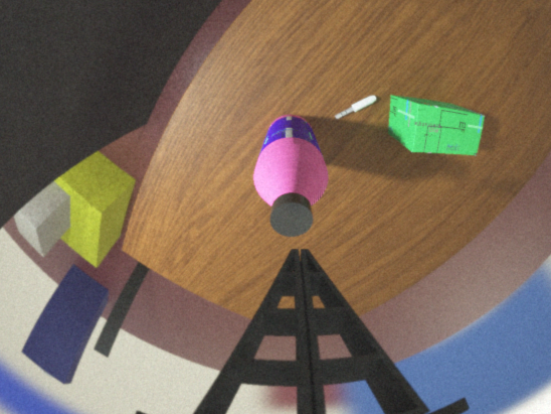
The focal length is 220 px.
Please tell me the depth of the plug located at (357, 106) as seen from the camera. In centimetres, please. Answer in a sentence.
The plug located at (357, 106) lies at roughly 27.5 cm from the camera.
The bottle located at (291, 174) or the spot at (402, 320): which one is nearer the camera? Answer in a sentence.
Of the spot at (402, 320) and the bottle located at (291, 174), the one nearer the lens is the bottle located at (291, 174).
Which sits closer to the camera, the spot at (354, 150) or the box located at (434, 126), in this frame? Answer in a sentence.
When the spot at (354, 150) and the box located at (434, 126) are compared by distance to the camera, the closer is the box located at (434, 126).
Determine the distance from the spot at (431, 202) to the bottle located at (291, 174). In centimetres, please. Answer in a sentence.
The real-world distance between the spot at (431, 202) and the bottle located at (291, 174) is approximately 36.4 cm.
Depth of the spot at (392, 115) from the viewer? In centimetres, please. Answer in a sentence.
The z-distance from the camera to the spot at (392, 115) is 27.5 cm.
